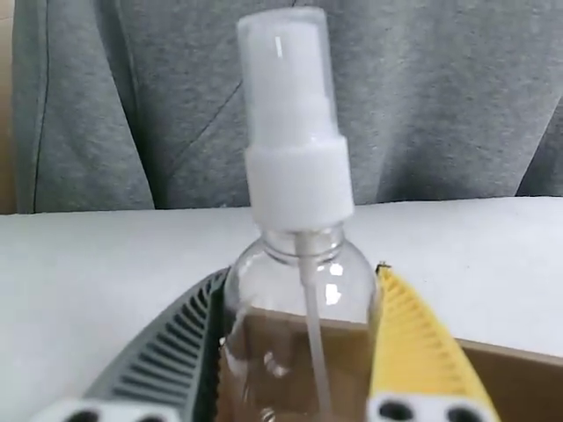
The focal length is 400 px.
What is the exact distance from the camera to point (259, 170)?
95 millimetres

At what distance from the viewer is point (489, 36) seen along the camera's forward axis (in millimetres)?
297

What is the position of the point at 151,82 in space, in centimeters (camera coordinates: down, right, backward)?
(-10.7, -10.6, -32.5)

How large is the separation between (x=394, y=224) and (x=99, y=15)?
0.263m

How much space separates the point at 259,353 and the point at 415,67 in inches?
10.89

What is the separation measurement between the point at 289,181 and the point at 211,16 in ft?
0.800

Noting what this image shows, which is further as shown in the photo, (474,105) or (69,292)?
(474,105)

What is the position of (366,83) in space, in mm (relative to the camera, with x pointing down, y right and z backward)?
(-101, 65, -309)

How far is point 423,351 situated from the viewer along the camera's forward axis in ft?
0.291

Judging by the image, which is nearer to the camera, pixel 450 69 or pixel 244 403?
pixel 244 403

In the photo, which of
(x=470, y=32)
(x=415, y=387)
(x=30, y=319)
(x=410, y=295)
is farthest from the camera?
(x=470, y=32)

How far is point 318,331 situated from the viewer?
0.321 feet

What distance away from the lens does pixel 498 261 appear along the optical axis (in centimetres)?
25.7

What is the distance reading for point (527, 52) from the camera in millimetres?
303

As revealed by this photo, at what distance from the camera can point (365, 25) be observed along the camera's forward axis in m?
0.284

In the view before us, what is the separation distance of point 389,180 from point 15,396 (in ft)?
1.003

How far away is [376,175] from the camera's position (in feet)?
1.169

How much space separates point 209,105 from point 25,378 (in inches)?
9.07

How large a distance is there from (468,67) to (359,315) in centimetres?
28.3

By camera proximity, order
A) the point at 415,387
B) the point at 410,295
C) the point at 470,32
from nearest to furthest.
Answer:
1. the point at 415,387
2. the point at 410,295
3. the point at 470,32

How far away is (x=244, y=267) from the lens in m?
0.108

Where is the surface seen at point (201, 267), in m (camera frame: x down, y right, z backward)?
(0.034, -0.051, -0.249)

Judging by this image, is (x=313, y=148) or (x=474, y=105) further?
(x=474, y=105)
